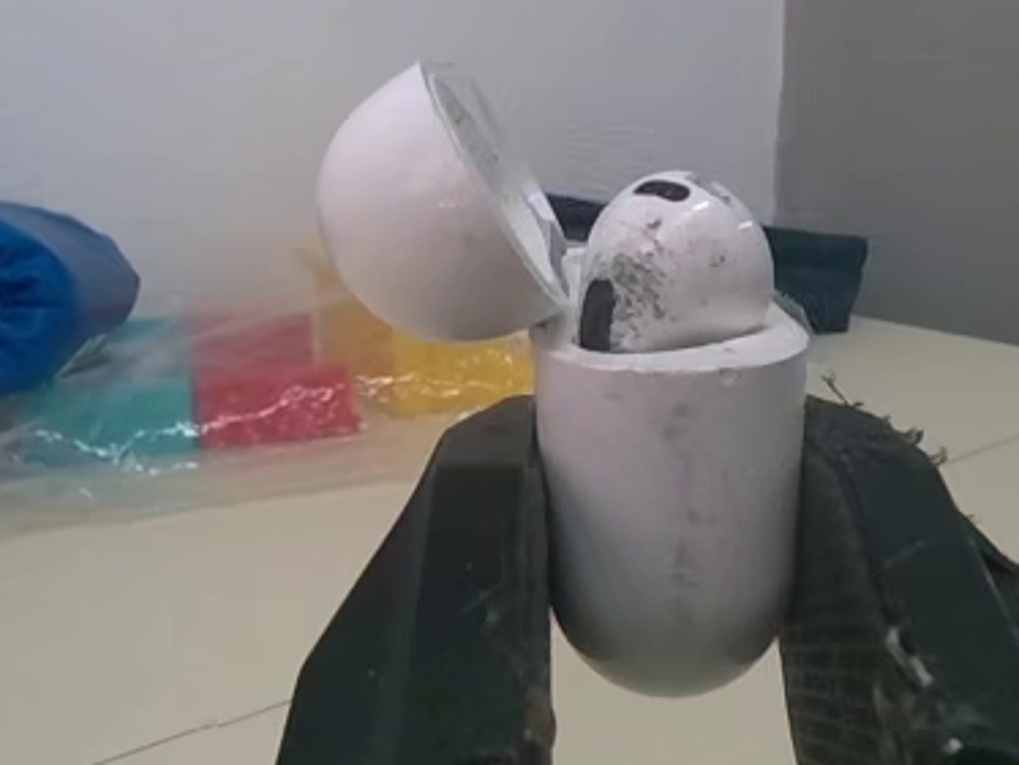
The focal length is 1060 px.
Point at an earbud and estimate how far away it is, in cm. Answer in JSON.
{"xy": [679, 262], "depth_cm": 7.5}
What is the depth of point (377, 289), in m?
0.075
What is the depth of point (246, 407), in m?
0.457
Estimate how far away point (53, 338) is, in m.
0.481
